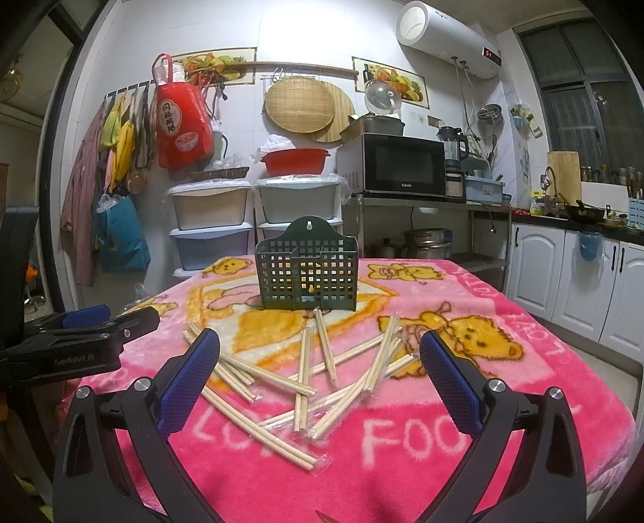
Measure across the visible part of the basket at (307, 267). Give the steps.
Real size ~ 17.3 cm
Edges: (256, 262), (357, 263)
Size in the image = sqrt((357 - 256)**2 + (263 - 262)**2) = 101 px
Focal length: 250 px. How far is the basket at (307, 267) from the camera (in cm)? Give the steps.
Distance = focal length * real size / size in the image = 250 * 17.3 / 101 = 42.8 cm
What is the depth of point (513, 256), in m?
1.305
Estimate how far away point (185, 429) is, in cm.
16.2
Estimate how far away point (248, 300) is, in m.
0.487
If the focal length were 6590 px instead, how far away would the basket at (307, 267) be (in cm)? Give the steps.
Distance = focal length * real size / size in the image = 6590 * 17.3 / 101 = 1128.8 cm
